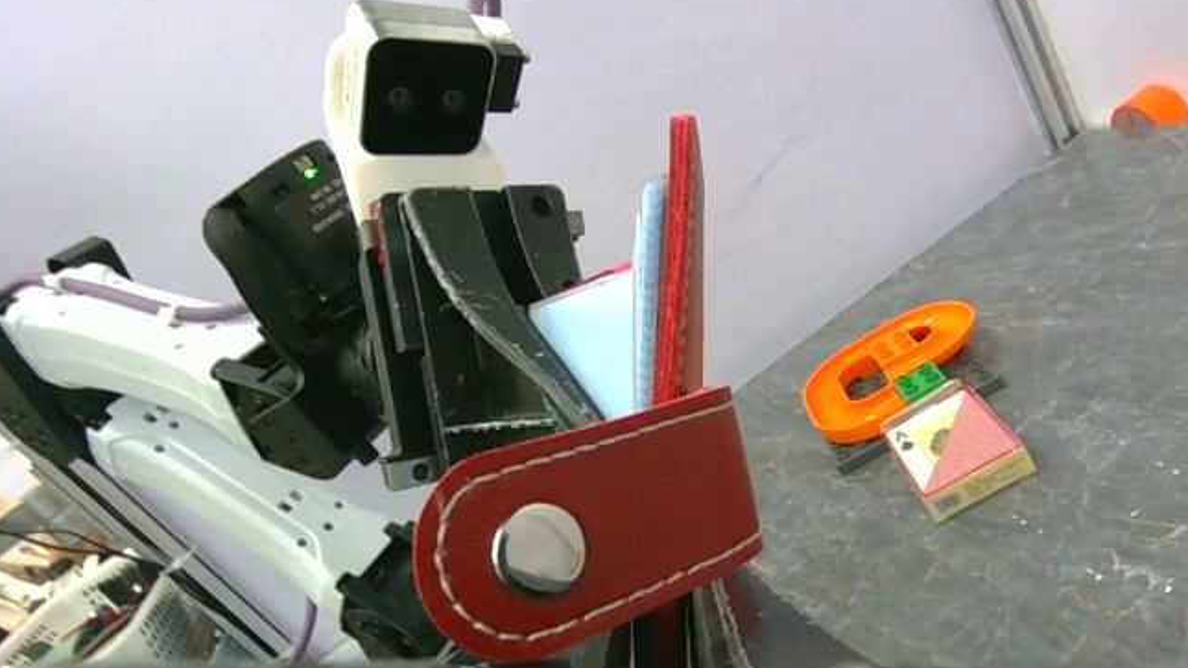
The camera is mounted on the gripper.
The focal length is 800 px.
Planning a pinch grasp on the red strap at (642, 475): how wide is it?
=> My estimate is 0.8 in.
